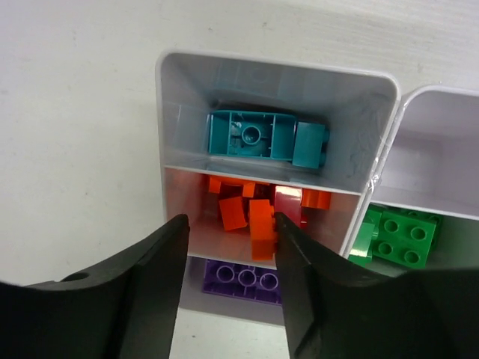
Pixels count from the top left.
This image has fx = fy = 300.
Quick one: lateral offset from the jaws to the purple brick at (243, 280) (millimetres)? Just the number. Count right as positive.

7

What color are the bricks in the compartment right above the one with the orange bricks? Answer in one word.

Teal

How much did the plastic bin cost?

Can't tell from the photo.

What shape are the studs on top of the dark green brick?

The studs are round.

What side-to-side motion aligns the claw with the teal brick at (266, 137) (millimetres)? Just the number. Use signs: + is right.

23

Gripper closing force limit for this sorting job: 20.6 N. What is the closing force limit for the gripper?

The closing force limit is 20.6 N.

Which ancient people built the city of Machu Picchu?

The Inca built Machu Picchu.

